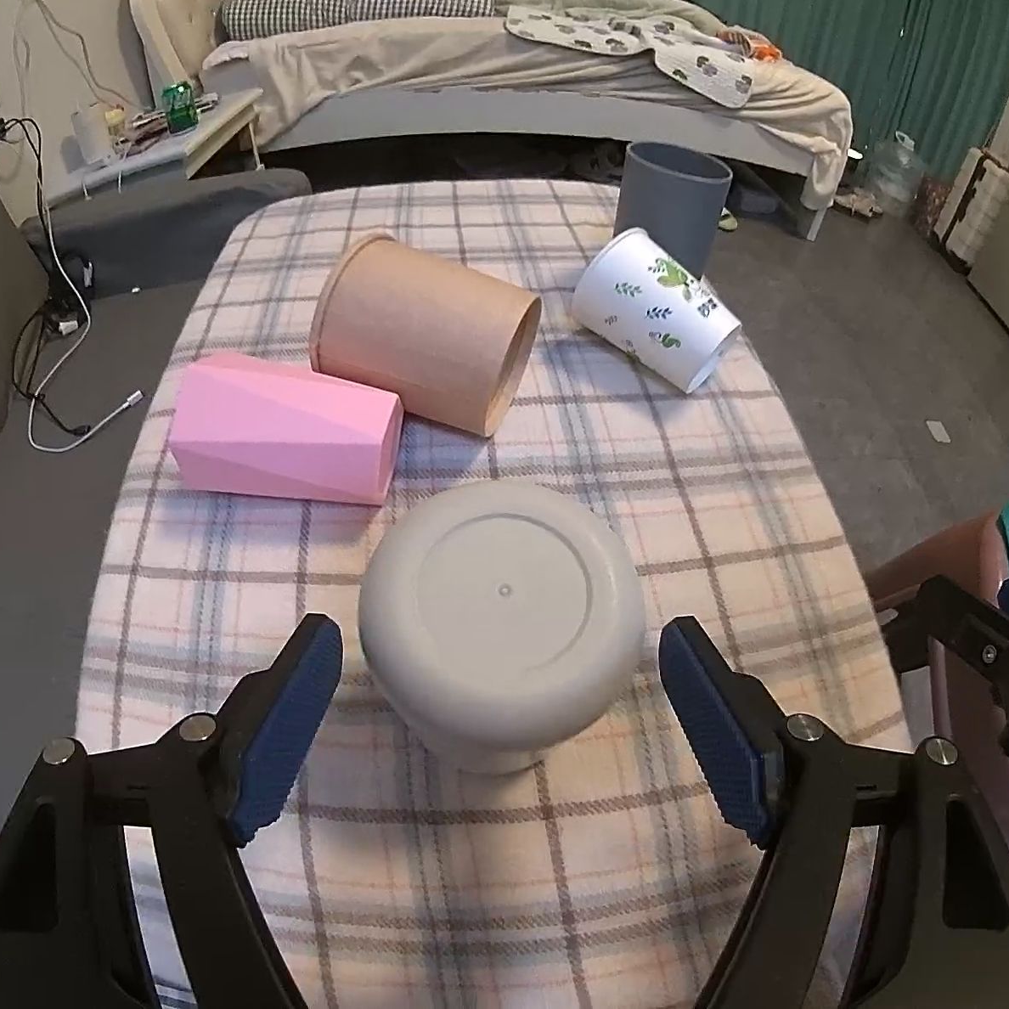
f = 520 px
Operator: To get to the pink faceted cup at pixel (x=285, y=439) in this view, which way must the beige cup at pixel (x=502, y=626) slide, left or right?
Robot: Left
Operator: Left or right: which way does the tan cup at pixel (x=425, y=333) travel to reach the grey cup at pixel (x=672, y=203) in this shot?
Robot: Right
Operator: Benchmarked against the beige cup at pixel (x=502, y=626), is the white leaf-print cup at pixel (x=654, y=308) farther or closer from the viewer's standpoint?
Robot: Farther
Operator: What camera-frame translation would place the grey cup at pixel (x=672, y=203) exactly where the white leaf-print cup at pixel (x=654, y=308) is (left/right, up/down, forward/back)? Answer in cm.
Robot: Left by 2.4 cm, down by 7.9 cm, back by 1.6 cm
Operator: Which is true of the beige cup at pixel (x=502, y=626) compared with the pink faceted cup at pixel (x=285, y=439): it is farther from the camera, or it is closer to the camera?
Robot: Closer
